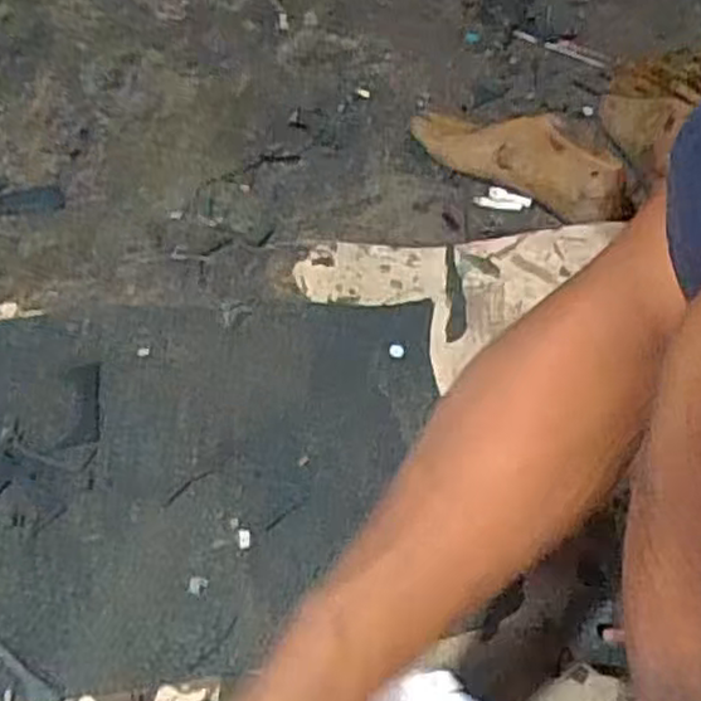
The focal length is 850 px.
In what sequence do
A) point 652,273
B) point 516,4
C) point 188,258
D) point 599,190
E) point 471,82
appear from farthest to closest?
1. point 516,4
2. point 471,82
3. point 599,190
4. point 188,258
5. point 652,273

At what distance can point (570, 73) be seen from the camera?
98.1cm

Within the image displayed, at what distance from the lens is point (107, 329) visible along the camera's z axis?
67.2 centimetres

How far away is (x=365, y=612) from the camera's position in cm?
34.3

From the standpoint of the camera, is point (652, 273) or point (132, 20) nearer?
point (652, 273)

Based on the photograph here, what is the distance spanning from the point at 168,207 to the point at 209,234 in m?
0.047

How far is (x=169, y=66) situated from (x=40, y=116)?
0.436 ft

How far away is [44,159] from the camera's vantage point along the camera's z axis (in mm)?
815

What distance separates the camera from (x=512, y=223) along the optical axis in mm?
803

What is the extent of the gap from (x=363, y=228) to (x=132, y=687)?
1.440ft

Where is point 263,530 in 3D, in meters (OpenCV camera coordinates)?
(-0.060, 0.126, 0.599)

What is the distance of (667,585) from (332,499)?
38.9 centimetres

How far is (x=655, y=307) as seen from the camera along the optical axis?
0.335m

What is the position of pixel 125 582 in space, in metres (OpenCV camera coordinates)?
(-0.148, 0.153, 0.572)

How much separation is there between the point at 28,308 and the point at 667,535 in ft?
1.925

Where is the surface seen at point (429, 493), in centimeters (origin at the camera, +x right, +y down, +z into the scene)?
(3.3, 6.0, 35.2)

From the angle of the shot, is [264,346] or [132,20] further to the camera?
[132,20]

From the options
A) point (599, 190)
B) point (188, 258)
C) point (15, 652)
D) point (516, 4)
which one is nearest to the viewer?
point (15, 652)

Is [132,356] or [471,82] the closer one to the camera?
[132,356]

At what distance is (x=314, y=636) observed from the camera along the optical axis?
1.119 feet

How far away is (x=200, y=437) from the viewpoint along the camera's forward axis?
63.2cm

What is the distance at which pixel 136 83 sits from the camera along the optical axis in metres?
0.864

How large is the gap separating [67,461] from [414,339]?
27.9cm
